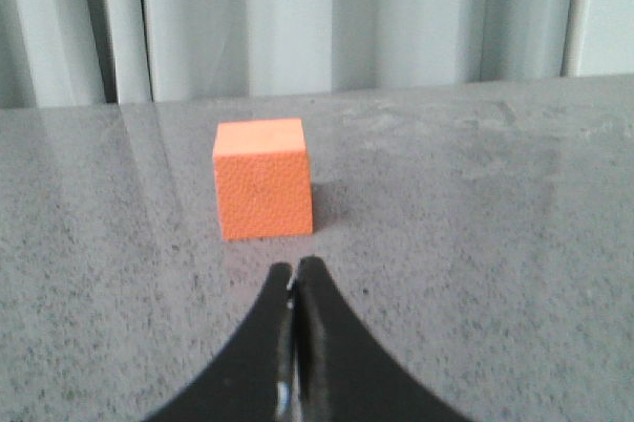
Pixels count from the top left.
<question>Tell me whether the jaws would still fall short of the orange cube once pushed 40 centimetres along their axis.</question>
<answer>No.</answer>
<question>The orange cube is on the left or the right of the end effector?</question>
<answer>Left.</answer>
